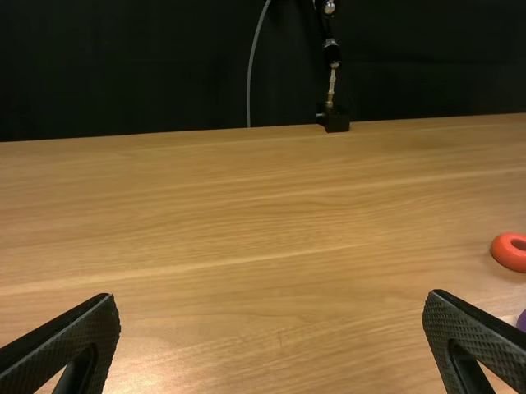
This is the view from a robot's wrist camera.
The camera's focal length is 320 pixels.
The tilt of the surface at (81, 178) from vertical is 90°.
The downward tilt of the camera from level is 33°.
